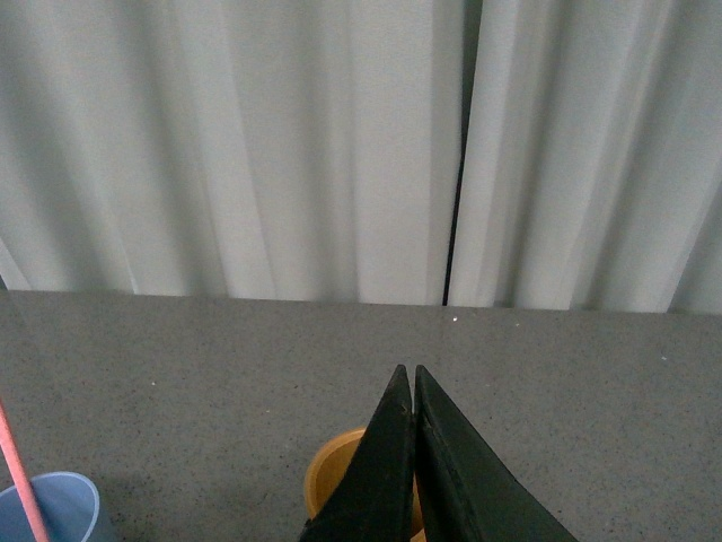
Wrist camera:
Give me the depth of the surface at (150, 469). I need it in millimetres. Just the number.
411
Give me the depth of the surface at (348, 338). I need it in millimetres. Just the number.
572
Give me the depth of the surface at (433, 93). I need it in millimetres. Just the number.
483
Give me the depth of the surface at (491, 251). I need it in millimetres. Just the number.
594
